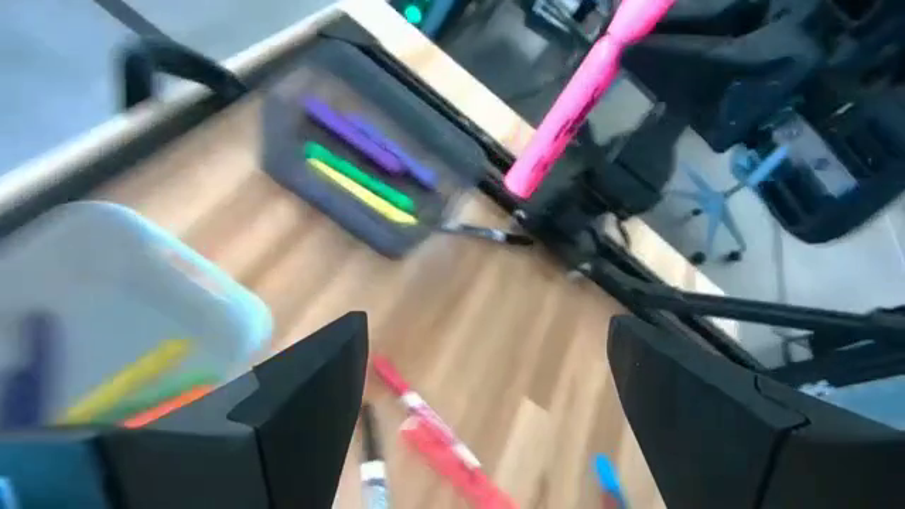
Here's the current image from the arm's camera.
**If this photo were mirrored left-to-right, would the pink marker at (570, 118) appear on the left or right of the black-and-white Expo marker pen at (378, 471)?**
left

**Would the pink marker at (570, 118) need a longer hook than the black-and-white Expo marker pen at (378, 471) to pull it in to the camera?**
no

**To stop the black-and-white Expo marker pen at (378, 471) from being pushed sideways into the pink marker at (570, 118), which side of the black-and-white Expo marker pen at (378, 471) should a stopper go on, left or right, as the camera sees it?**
right

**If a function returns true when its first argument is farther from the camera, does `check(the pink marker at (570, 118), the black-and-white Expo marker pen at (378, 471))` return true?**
no

